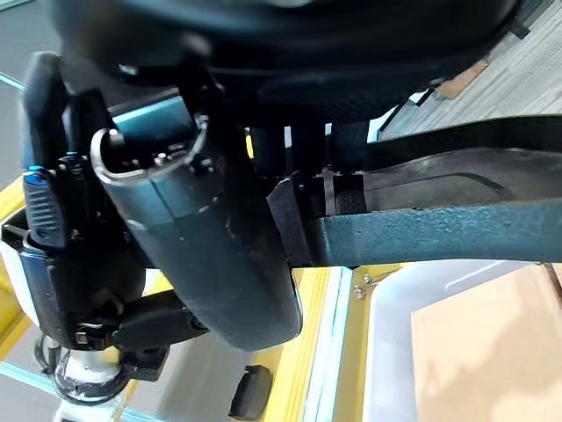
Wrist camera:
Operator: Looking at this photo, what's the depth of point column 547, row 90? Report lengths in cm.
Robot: approx. 99.2 cm
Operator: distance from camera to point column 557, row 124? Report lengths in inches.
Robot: approx. 4.2 in
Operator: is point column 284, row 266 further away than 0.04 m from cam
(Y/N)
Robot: Y
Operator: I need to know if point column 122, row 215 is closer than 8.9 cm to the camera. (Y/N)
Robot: Y
